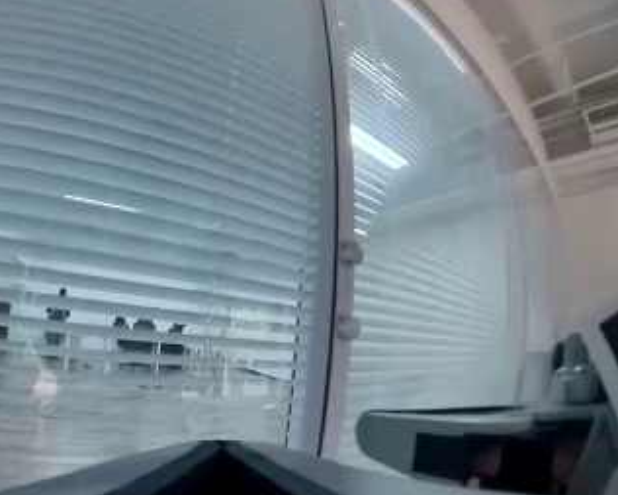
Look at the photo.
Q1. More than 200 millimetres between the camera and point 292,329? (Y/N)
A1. Y

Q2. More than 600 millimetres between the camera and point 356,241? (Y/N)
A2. N

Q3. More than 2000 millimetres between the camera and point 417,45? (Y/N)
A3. N

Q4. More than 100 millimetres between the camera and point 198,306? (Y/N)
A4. Y

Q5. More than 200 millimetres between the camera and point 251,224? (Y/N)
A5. Y

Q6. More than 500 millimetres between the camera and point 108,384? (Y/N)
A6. N

